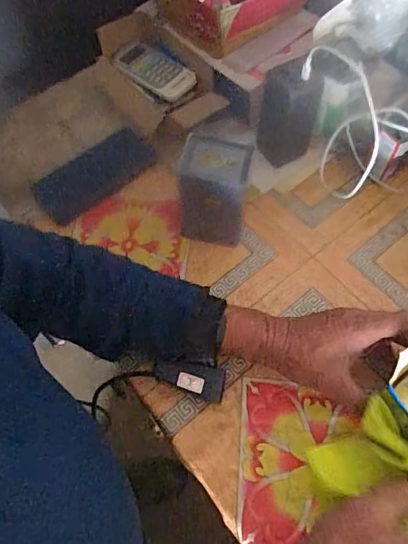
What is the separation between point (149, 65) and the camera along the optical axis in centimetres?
64.6

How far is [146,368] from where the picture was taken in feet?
1.536

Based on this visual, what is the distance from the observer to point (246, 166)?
482 millimetres

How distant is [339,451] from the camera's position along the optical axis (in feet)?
1.371

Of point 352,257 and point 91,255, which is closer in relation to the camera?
point 91,255

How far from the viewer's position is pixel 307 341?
1.440ft

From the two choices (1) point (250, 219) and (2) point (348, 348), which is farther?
(1) point (250, 219)

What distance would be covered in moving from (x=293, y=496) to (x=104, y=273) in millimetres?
272

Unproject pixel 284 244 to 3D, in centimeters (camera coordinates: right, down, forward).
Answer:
(9.8, -3.6, 57.0)

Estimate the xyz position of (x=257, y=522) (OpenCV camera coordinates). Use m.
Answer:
(0.047, 0.226, 0.435)

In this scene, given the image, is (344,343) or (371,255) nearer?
(344,343)

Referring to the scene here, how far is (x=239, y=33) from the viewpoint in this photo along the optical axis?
0.590 meters

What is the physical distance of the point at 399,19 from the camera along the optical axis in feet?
1.750

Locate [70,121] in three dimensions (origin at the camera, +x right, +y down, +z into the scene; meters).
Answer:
(-0.215, -0.243, 0.710)

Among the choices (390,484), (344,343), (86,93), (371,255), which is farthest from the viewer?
(86,93)

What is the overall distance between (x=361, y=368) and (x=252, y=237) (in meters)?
0.194

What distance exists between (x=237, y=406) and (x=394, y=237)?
0.282 meters

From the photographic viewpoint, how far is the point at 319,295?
541 millimetres

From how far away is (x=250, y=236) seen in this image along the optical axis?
22.55 inches

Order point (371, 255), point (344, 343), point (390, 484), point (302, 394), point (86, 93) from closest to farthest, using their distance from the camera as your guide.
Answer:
point (390, 484) → point (344, 343) → point (302, 394) → point (371, 255) → point (86, 93)

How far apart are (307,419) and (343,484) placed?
0.276 ft

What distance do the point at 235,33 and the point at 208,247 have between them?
283mm

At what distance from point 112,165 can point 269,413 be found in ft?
1.297
